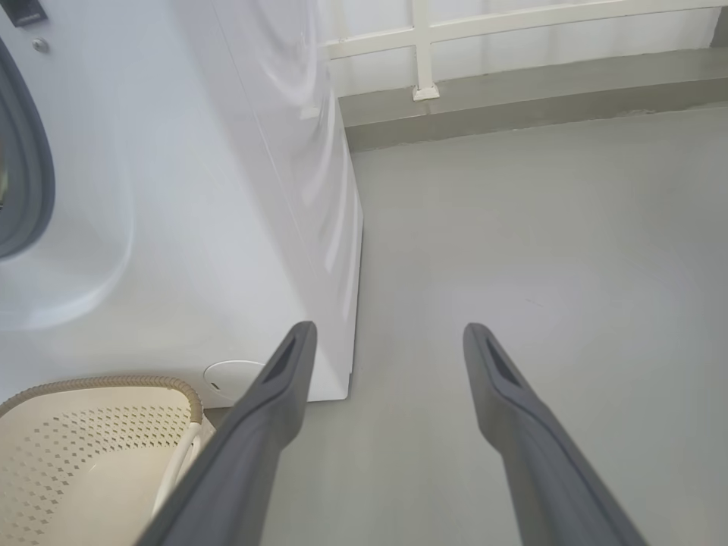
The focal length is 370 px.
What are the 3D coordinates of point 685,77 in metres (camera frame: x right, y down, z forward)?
(0.745, -0.455, 0.809)

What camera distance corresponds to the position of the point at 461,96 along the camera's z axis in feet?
3.012

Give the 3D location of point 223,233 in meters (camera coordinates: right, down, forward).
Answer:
(-0.107, -0.030, 0.279)

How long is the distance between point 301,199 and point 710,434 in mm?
479

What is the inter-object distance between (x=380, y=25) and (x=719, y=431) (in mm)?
947

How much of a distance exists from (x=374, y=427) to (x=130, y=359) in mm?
284

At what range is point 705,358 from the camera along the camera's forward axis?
1.365 ft

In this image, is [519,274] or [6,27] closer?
[6,27]

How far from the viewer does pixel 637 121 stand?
2.729 feet

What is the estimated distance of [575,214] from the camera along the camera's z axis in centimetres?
64.7

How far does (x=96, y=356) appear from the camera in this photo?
0.406m

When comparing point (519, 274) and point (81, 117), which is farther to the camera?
point (519, 274)

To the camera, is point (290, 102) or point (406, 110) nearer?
point (290, 102)

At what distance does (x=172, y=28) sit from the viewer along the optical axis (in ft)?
0.618

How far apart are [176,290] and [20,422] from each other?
300 millimetres

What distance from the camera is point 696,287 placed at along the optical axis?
48.5cm

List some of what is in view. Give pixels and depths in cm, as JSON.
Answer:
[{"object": "low grey kerb", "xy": [576, 84], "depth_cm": 86.8}]

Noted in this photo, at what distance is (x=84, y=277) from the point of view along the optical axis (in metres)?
0.342
